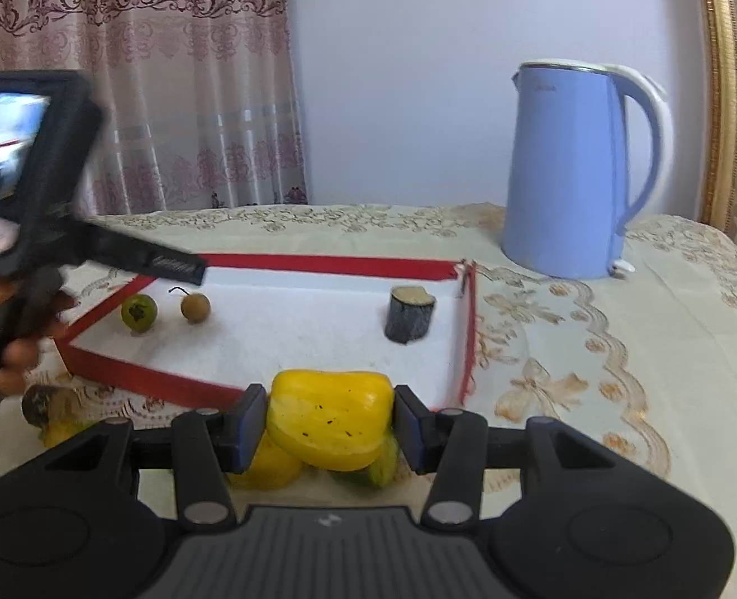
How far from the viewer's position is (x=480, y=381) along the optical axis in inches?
10.81

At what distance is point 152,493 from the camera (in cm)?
18.7

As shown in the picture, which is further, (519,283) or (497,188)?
(497,188)

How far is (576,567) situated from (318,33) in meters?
1.429

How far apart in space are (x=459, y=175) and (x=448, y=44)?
1.249 feet

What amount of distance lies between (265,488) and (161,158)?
1056 mm

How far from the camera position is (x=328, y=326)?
34.2cm

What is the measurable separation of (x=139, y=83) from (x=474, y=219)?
3.005 feet

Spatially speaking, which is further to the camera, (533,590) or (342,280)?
(342,280)

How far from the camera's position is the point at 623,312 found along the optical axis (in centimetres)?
34.6

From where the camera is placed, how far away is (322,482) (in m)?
0.207

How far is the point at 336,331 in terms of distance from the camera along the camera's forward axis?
336mm

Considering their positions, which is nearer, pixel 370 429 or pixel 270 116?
pixel 370 429

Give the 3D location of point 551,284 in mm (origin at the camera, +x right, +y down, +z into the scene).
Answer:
(191, -15, 405)

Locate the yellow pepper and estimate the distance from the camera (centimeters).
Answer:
(331, 419), 12.7 centimeters

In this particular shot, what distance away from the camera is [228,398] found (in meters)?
0.229

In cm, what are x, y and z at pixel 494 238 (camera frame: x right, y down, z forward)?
(16.3, -7.8, 51.8)

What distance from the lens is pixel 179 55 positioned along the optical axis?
36.35 inches
